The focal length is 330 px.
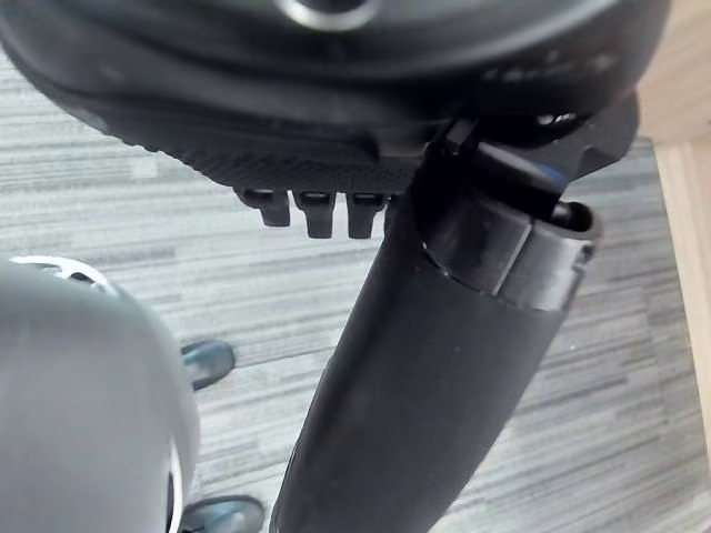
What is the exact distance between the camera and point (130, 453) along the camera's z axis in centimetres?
13.0

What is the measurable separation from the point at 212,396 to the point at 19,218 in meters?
0.392

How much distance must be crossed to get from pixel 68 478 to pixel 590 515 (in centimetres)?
91.5

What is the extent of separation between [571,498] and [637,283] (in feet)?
1.620

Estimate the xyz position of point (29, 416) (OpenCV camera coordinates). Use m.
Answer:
(-0.095, 0.038, 0.092)

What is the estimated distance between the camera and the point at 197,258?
1.794ft

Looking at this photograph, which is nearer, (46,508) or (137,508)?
(46,508)

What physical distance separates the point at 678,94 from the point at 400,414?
2.787 ft

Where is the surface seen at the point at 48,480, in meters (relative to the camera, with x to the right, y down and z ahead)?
(-0.090, 0.056, 0.092)

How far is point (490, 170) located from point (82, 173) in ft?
2.217

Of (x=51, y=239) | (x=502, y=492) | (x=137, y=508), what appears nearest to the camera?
(x=137, y=508)

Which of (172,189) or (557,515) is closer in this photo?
(172,189)

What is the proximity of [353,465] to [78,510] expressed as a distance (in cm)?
10.0

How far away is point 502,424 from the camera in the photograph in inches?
2.45

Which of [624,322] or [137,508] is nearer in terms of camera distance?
[137,508]

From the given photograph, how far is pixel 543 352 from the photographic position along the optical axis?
0.058 meters

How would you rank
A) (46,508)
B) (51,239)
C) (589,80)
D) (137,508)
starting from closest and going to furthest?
(589,80) → (46,508) → (137,508) → (51,239)

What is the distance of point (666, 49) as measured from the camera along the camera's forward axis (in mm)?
494

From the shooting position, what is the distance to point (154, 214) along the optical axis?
538 mm

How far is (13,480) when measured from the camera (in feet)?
0.272

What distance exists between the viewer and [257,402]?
1.804 ft

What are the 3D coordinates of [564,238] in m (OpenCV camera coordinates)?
(0.028, -0.006, 0.047)

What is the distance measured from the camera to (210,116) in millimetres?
45
